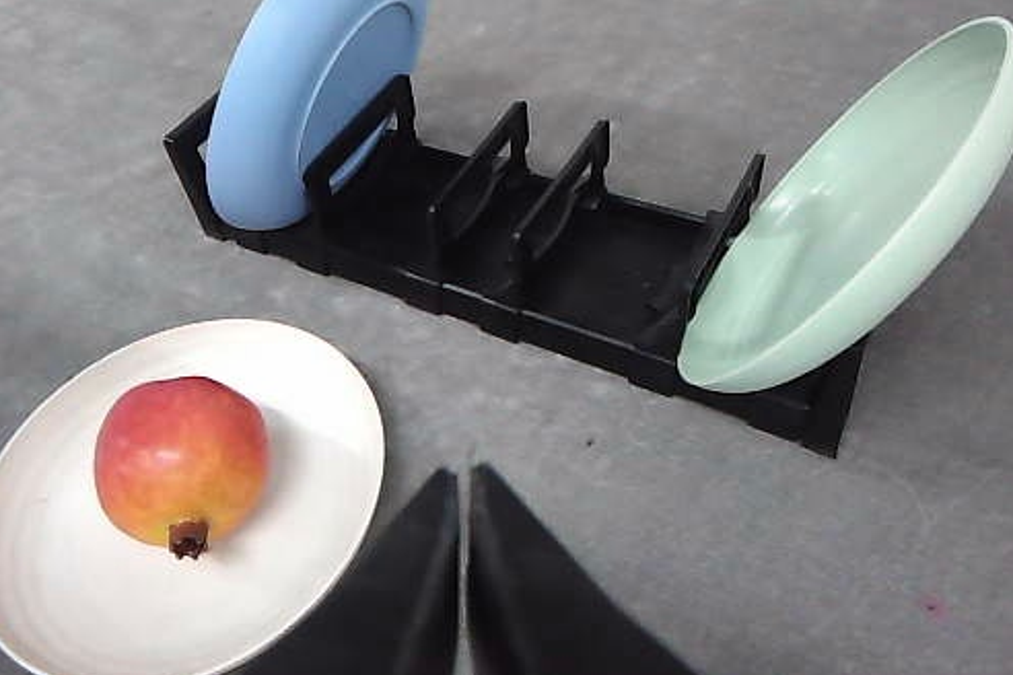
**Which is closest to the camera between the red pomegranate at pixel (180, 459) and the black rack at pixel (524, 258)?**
red pomegranate

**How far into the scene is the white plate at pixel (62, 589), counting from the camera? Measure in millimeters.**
434

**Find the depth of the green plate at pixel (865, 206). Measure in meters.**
0.458

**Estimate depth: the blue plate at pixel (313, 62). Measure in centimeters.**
46.6

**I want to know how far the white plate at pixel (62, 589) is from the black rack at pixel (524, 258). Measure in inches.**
10.6

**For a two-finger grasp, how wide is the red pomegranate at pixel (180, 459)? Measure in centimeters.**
8.0

